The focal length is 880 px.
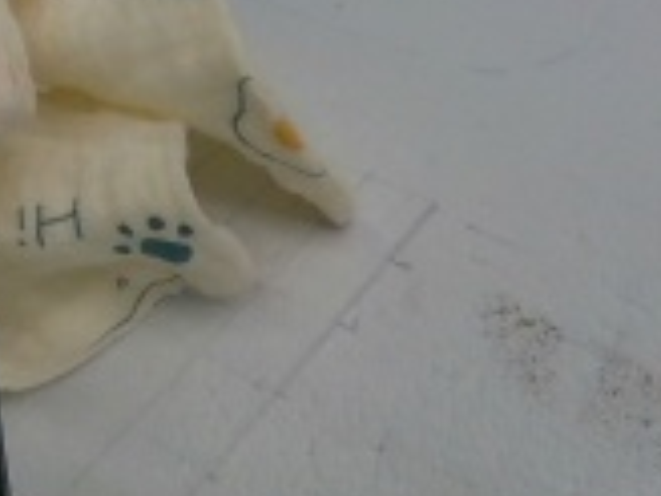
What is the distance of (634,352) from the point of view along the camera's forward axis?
192 mm

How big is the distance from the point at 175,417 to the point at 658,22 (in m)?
0.212

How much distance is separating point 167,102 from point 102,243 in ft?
0.117

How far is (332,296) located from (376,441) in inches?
1.59

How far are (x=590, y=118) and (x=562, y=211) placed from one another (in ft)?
0.140

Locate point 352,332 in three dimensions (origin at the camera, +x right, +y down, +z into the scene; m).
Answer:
(0.005, 0.019, 0.193)

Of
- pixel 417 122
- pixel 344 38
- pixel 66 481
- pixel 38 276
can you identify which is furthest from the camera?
pixel 344 38

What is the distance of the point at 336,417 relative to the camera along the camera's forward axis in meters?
0.176

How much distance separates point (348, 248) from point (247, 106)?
0.143 ft

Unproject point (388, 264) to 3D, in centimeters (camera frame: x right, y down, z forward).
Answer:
(1.3, 0.4, 20.9)

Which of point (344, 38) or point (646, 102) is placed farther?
point (344, 38)

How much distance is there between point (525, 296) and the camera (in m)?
0.203

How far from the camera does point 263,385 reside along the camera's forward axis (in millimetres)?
181

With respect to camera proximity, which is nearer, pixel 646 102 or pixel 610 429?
pixel 610 429

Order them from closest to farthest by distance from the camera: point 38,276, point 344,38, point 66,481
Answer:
point 66,481
point 38,276
point 344,38

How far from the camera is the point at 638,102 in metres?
0.261

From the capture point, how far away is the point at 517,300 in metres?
0.202

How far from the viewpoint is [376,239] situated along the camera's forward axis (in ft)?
0.704

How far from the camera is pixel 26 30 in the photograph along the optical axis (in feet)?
0.625

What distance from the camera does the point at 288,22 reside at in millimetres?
287

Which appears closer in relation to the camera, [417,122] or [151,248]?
[151,248]

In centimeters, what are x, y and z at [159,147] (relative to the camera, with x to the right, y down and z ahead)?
(-3.6, -2.1, 18.5)

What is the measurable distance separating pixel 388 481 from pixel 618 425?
4.9 cm
